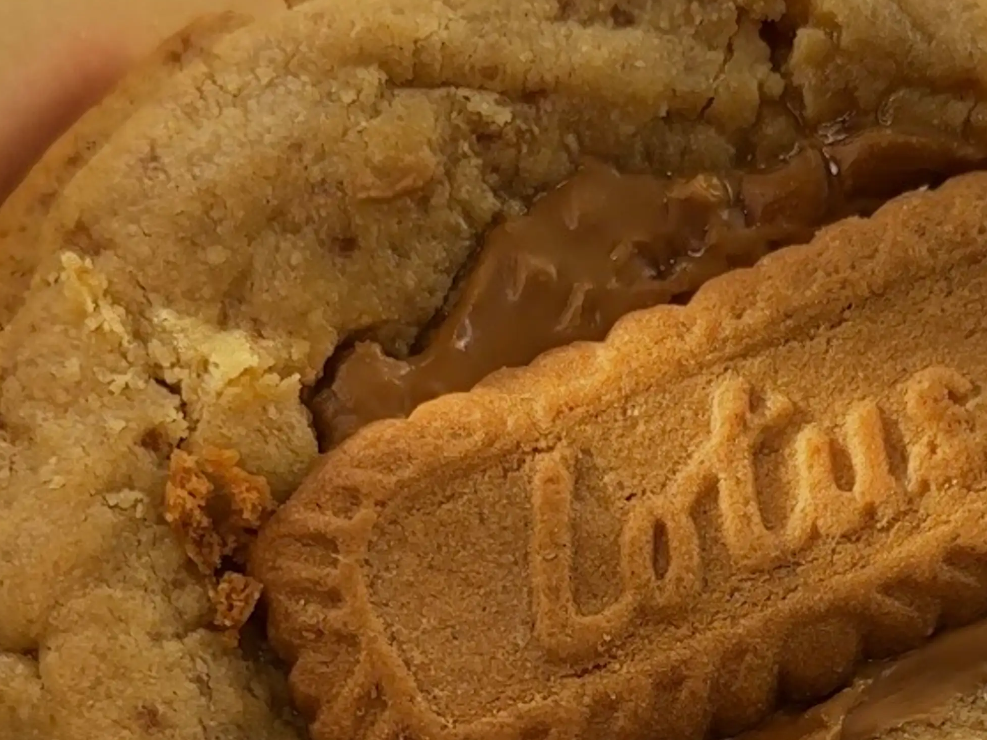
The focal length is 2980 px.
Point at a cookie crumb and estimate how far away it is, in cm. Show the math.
Pixel: (217, 525)
Endpoints: (200, 450), (239, 632)
Apparent span = sqrt((239 - 200)^2 + (632 - 450)^2) = 186 px
Real span: about 1.2 cm
Distance = focal length * real span / apparent span = 2980 * 1.2 / 186 = 19.2 cm
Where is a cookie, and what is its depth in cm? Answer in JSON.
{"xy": [897, 711], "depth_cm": 20.1}
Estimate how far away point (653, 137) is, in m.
0.211
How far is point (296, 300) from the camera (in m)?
0.204
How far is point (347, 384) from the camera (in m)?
0.205
